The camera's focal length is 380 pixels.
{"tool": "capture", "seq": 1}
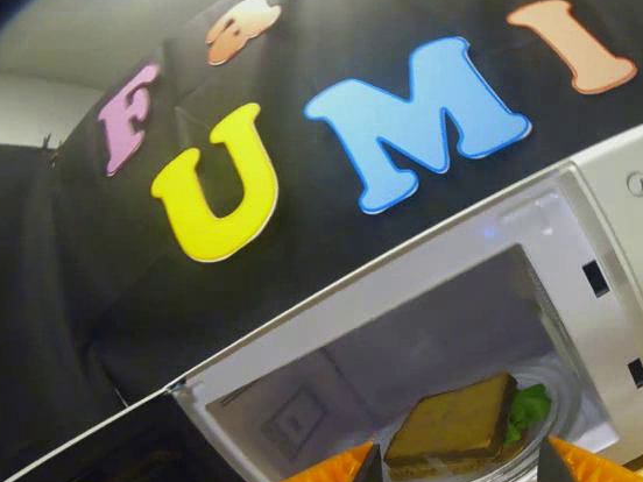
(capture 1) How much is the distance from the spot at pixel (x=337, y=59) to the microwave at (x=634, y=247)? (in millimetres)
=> 733
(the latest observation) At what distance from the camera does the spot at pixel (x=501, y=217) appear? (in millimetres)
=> 188
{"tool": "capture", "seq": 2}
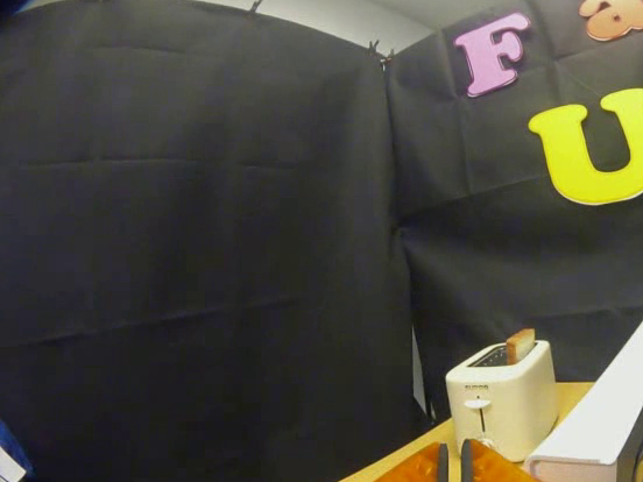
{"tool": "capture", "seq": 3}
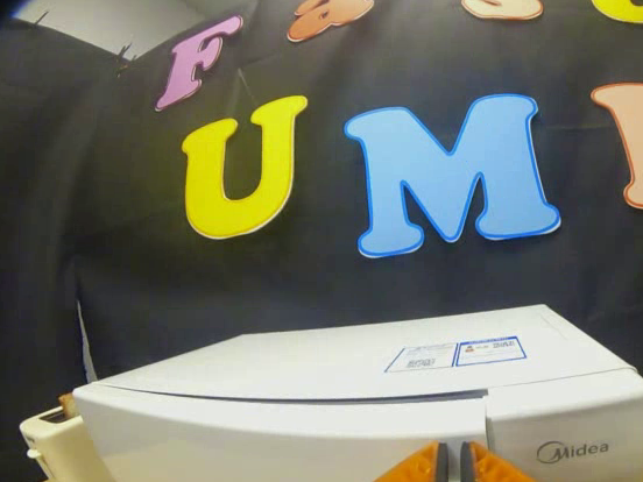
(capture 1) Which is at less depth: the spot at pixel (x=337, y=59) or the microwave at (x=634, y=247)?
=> microwave at (x=634, y=247)
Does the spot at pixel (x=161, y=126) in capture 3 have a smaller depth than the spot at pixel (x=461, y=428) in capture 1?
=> No
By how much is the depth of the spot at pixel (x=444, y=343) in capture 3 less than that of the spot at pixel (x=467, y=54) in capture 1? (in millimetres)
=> 348
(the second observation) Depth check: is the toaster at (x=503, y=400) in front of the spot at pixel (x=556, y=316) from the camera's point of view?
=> Yes
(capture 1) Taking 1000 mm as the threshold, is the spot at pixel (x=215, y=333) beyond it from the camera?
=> No
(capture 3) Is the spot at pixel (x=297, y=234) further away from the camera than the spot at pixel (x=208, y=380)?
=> Yes
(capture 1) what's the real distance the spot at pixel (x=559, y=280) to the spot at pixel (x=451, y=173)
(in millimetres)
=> 465
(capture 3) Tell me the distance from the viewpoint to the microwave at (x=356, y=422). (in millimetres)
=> 149
